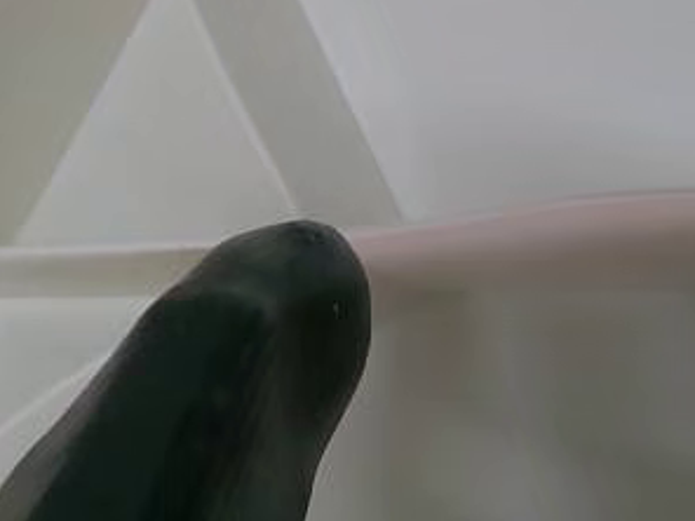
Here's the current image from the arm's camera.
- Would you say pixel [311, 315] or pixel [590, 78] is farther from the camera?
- Pixel [590, 78].
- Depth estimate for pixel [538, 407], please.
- Roughly 116 millimeters.
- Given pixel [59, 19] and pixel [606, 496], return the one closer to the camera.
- Pixel [606, 496].
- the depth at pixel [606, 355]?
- Roughly 114 millimeters.
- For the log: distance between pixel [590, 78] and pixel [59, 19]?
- Roughly 97 millimeters.
